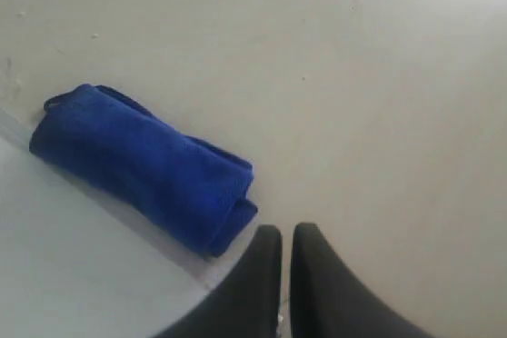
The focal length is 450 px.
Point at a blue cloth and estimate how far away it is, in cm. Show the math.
Position in the image: (186, 183)
Edge pixels: (125, 200), (169, 126)
Span in pixels = sqrt((169 - 125)**2 + (200 - 126)**2) = 86 px
Physical span ~ 6.2 cm
Distance from the camera = focal length * physical span / span in pixels = 450 * 6.2 / 86 = 32.4 cm
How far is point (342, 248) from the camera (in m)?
0.368
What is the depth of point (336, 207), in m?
0.378
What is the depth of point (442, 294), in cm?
37.5
